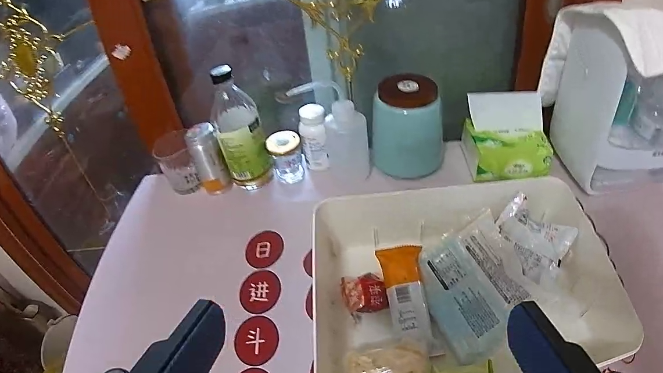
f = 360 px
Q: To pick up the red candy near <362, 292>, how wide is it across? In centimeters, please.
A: Around 4.8 cm, I'd say.
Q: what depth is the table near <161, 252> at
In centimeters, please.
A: It's roughly 47.7 cm from the lens.
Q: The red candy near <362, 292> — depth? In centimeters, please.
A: The red candy near <362, 292> sits about 37.9 cm away.
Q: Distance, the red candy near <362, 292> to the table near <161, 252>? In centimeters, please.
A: About 32.0 cm apart.
